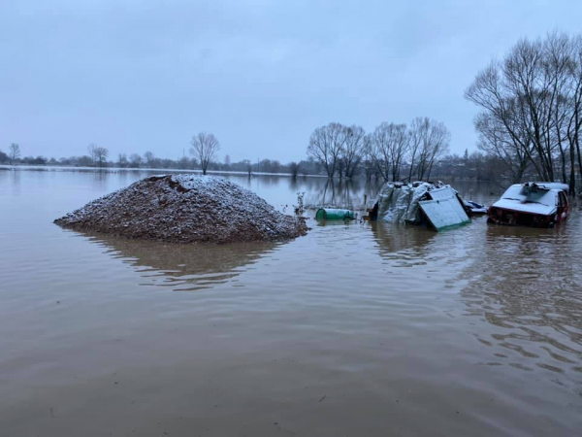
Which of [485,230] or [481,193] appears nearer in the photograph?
[485,230]

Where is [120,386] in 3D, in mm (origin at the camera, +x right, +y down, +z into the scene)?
(-1604, 1577, 3658)

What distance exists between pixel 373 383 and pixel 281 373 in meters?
0.92

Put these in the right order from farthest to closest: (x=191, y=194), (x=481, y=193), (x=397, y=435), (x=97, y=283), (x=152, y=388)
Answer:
(x=481, y=193) > (x=191, y=194) > (x=97, y=283) > (x=152, y=388) > (x=397, y=435)

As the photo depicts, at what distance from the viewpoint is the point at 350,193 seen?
4547 cm

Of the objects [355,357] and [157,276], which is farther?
[157,276]

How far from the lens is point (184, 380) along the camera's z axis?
3.78m

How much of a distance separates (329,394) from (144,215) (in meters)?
10.5

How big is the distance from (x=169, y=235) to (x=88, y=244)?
2.13 meters

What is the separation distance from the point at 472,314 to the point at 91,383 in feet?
16.7

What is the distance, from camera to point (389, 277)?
7961 millimetres

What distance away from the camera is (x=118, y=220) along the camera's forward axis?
12.7 m

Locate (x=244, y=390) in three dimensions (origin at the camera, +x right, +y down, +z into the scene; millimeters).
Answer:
(-430, 1606, 3621)

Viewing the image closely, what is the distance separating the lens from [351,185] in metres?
69.2

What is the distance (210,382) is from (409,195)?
15796 mm

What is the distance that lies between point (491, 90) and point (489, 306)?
34128 mm

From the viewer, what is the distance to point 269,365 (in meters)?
4.12

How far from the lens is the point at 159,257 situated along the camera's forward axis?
927 cm

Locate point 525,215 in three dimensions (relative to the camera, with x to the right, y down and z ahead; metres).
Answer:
(10.26, -0.15, 17.00)

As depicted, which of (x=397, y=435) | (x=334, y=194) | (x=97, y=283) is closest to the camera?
(x=397, y=435)

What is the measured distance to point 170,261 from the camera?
352 inches

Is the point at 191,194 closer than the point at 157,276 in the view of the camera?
No

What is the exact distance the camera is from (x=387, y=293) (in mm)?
6777
